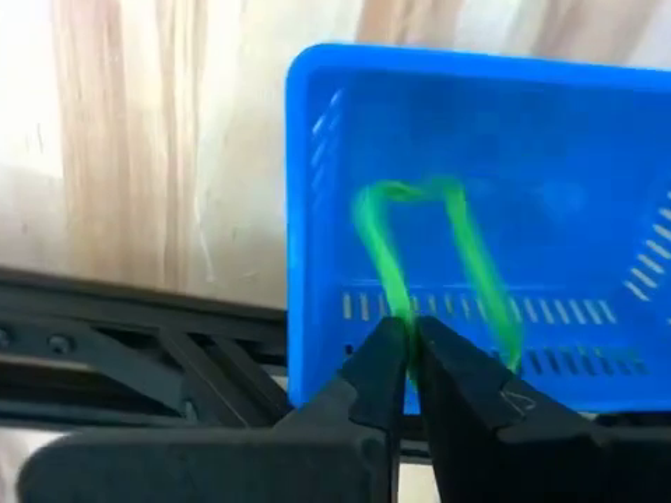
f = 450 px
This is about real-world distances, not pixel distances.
line length pixel (462,285) to pixel (192,365) ... 0.112 metres
line length pixel (596,472) to pixel (280,369) ... 0.164 metres
line length pixel (670,139) to pixel (269,421) ... 0.177 metres
distance from camera to pixel (280,369) ... 0.190 metres
